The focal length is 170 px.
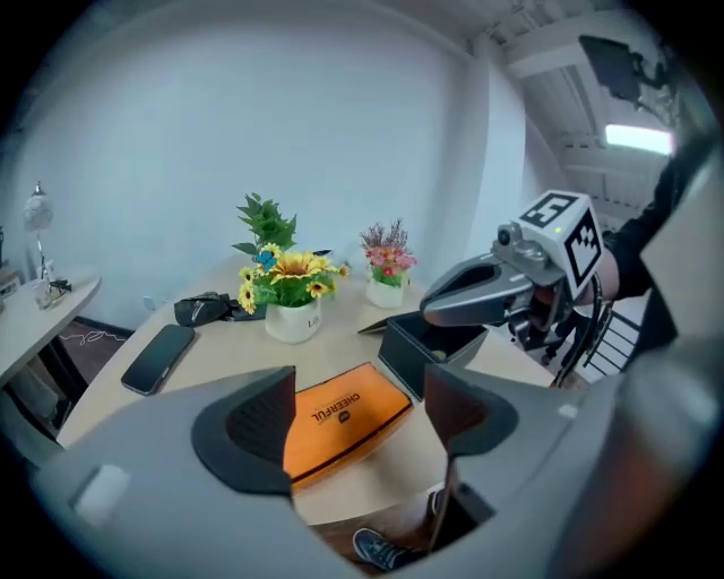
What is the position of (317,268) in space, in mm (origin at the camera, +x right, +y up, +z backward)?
(-84, 34, -309)

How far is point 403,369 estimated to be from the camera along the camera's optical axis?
0.276 meters

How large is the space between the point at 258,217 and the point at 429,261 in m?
1.126

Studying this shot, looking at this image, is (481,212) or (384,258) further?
(481,212)

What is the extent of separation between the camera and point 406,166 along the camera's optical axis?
914 millimetres

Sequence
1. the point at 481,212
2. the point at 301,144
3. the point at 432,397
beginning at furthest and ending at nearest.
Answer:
the point at 481,212 > the point at 301,144 > the point at 432,397

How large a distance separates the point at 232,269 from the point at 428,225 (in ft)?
3.854

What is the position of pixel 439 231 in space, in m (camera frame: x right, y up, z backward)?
(0.569, 0.413, -1.170)

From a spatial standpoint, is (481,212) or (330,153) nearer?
(330,153)

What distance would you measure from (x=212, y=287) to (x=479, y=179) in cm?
149.0

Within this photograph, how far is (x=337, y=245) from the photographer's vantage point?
0.962m

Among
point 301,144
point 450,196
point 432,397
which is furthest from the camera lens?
point 450,196

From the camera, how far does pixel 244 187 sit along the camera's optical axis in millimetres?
691

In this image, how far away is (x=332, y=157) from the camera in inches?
30.35

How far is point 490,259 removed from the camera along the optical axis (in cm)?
17.1

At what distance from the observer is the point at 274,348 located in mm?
297

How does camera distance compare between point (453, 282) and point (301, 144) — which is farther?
point (301, 144)

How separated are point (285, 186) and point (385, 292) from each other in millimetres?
745

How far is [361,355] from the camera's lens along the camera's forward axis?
1.085 feet

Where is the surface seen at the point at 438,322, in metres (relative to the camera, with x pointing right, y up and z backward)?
(0.074, -0.036, -0.158)

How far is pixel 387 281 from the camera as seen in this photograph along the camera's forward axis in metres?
0.514

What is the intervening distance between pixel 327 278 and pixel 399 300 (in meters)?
0.294

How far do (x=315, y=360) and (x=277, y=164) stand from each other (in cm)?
92.3
